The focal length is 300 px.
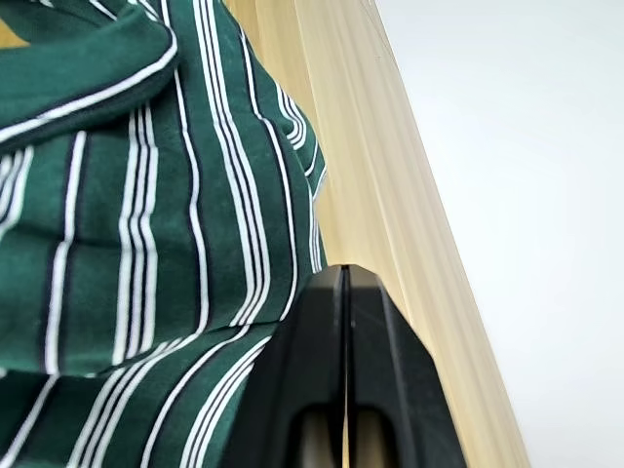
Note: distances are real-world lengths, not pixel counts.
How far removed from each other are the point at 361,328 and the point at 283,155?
0.403 ft

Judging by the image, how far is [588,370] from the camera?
1.640 feet

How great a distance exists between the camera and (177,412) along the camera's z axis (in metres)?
0.11

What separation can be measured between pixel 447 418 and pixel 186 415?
103mm

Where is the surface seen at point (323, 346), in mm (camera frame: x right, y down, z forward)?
(1, 20, 60)

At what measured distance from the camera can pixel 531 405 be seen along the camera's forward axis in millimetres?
555

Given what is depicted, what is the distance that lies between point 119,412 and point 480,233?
640 millimetres

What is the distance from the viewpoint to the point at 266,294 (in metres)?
0.14

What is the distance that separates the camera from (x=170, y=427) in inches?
4.42

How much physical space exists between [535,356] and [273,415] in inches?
25.95

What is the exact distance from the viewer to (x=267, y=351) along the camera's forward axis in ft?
0.20

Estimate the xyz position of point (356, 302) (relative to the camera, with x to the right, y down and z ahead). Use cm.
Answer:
(0.9, 1.2, 6.7)

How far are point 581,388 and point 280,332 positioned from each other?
0.68m

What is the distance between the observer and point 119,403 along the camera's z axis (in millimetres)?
104

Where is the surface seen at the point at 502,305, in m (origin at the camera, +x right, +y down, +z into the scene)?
(0.356, 0.107, 0.574)

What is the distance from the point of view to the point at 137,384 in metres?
0.11

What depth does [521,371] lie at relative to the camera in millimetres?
558

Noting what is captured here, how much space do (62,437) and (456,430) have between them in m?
0.12
